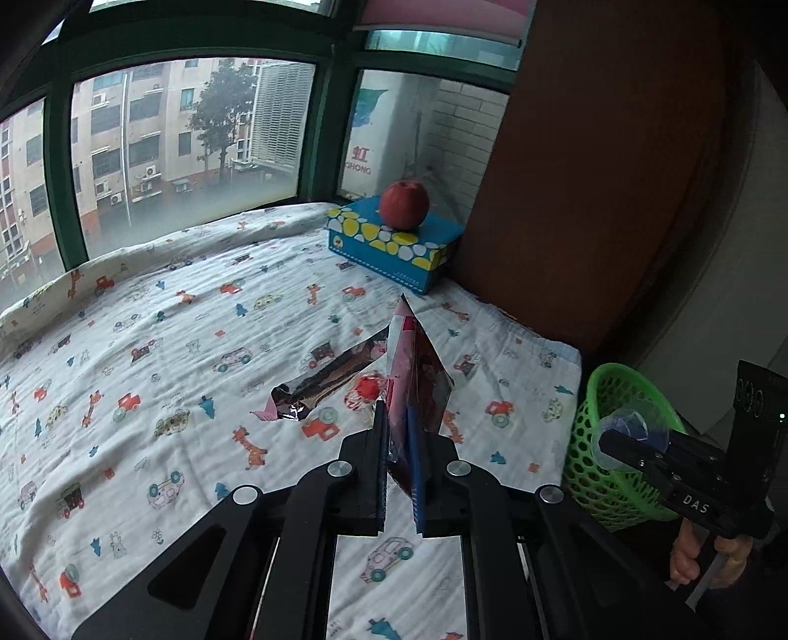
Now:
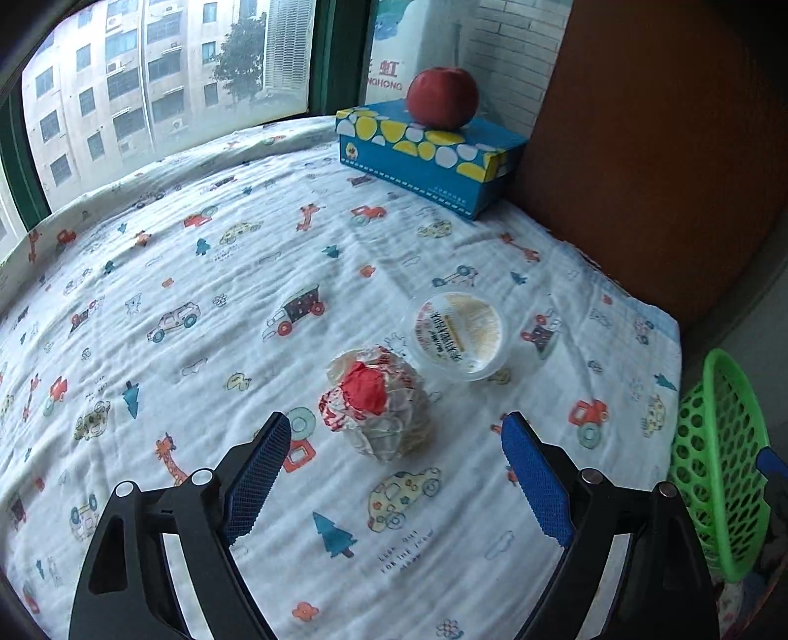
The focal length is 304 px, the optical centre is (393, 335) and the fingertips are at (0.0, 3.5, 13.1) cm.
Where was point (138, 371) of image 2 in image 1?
[210, 390]
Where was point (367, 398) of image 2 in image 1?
[371, 392]
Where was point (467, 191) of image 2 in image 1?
[419, 276]
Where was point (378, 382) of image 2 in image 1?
[375, 384]
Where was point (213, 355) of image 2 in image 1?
[267, 380]
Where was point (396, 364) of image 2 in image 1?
[382, 377]
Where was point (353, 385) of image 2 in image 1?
[363, 387]
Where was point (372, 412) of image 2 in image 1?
[374, 399]
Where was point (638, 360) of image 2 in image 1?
[540, 378]
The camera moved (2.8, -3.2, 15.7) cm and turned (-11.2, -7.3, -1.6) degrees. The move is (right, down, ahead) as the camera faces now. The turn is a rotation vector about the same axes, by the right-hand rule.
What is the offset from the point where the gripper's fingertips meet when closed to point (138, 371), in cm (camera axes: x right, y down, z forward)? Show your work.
Match in image 1: (210, 390)
Lens distortion: too large to triangulate
Depth ≈ 17.2 cm
Right of the camera ≈ -19.7 cm
Down from the camera ≈ 2.8 cm
From the fingertips = (right, down, depth) - fingertips = (-19.7, 2.8, 17.2) - (0.0, 3.5, 13.1) = (-19.7, -0.7, 4.1) cm
Between the fingers? no
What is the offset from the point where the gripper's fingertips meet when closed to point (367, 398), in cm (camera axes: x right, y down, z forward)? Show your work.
Match in image 1: (371, 392)
Lens distortion: small
Corrected for the turn = (371, 392) rotated by (11.2, 7.3, 1.6) degrees = (409, 332)
Disparity in y = 332 - 398 = -66 px
Pixels from centre = 332 - 335 = -3 px
Depth = (focal length · move down - pixels from centre · move ahead) / disparity = (304 · (-3.2) - (-3) · 15.7) / (-66) = (-972.8 - (-47.1)) / (-66) = -925.7 / (-66) = 14.0 cm
Right of the camera = (x - centre x) · depth / focal length = (367 - 393) · 14.0 / 304 = -1.2 cm
Down from the camera = (y - centre y) · depth / focal length = (398 - 335) · 14.0 / 304 = 2.9 cm
From the fingertips = (right, down, depth) - fingertips = (-1.2, 2.9, 14.0) - (0.0, 3.5, 13.1) = (-1.2, -0.6, 0.9) cm
Between the fingers? maybe
